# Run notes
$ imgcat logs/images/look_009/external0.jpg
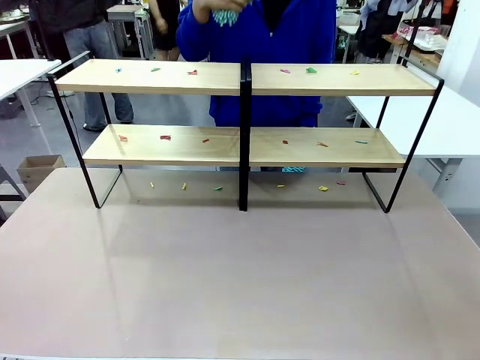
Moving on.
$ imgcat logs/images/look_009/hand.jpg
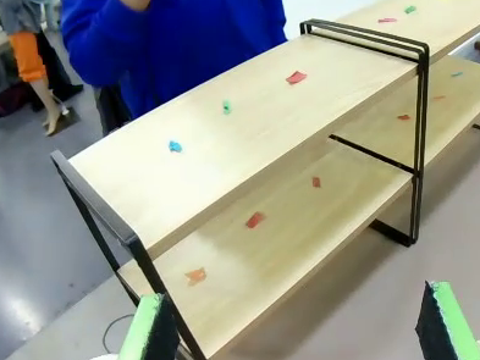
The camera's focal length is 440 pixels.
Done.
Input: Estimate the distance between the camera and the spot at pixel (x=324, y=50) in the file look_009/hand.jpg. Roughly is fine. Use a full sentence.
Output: The photo places the spot at pixel (x=324, y=50) in the file look_009/hand.jpg at a depth of 57 cm.
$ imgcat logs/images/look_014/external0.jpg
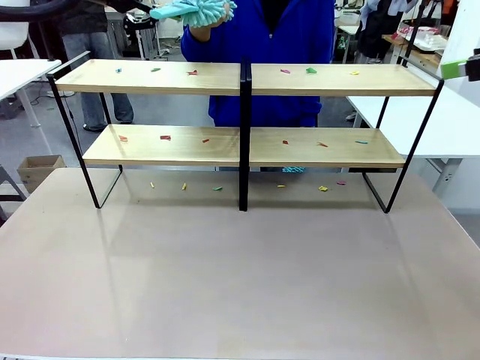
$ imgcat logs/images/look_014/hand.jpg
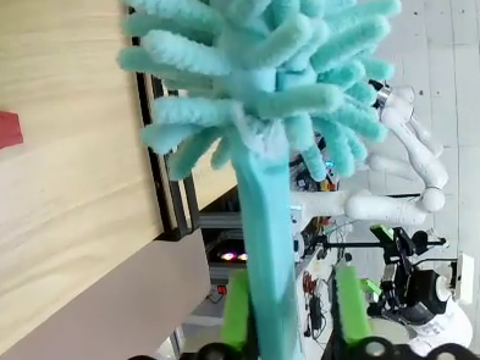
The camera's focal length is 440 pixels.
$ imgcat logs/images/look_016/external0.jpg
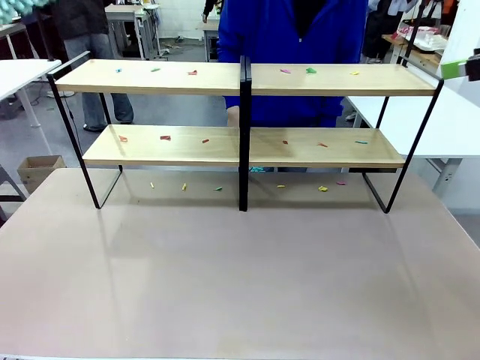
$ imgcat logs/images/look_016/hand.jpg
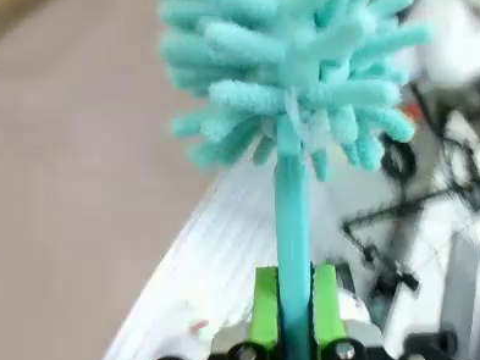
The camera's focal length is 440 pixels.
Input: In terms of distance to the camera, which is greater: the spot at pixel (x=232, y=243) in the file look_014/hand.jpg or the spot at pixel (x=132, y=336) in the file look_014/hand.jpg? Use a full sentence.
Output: Ranking the spot at pixel (x=232, y=243) in the file look_014/hand.jpg and the spot at pixel (x=132, y=336) in the file look_014/hand.jpg by depth, the farther comes out as the spot at pixel (x=232, y=243) in the file look_014/hand.jpg.
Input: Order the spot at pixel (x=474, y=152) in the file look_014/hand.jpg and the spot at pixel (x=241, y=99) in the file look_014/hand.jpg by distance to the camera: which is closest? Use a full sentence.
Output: Measured from the camera, the closer of the spot at pixel (x=474, y=152) in the file look_014/hand.jpg and the spot at pixel (x=241, y=99) in the file look_014/hand.jpg is the spot at pixel (x=241, y=99) in the file look_014/hand.jpg.
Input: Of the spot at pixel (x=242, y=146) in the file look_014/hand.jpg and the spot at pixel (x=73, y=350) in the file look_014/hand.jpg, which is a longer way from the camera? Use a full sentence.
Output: Measured from the camera, the farther of the spot at pixel (x=242, y=146) in the file look_014/hand.jpg and the spot at pixel (x=73, y=350) in the file look_014/hand.jpg is the spot at pixel (x=73, y=350) in the file look_014/hand.jpg.
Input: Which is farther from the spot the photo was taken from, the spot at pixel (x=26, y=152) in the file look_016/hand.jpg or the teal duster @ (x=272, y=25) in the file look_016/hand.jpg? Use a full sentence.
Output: Of the pair the spot at pixel (x=26, y=152) in the file look_016/hand.jpg and the teal duster @ (x=272, y=25) in the file look_016/hand.jpg, the one farther out is the spot at pixel (x=26, y=152) in the file look_016/hand.jpg.
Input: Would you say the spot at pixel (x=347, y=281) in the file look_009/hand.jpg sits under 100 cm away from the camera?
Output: Yes
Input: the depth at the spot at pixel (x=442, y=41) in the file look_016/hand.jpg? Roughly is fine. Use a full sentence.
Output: Looking through the camera, the spot at pixel (x=442, y=41) in the file look_016/hand.jpg is about 85 cm away.
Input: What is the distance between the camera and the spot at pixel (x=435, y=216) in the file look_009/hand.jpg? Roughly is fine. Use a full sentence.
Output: The spot at pixel (x=435, y=216) in the file look_009/hand.jpg is at a depth of 75 cm.
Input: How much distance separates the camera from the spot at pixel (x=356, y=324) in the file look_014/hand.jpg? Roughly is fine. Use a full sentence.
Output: The spot at pixel (x=356, y=324) in the file look_014/hand.jpg lies at roughly 12 cm from the camera.
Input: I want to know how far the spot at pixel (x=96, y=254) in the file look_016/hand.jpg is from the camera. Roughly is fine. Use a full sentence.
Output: Along the camera's viewing axis, the spot at pixel (x=96, y=254) in the file look_016/hand.jpg is 58 cm out.
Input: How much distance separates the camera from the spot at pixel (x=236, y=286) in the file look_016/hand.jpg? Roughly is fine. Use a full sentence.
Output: Looking through the camera, the spot at pixel (x=236, y=286) in the file look_016/hand.jpg is about 84 cm away.
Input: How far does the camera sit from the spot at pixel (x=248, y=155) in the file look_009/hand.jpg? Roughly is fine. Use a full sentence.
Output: The depth of the spot at pixel (x=248, y=155) in the file look_009/hand.jpg is 41 cm.
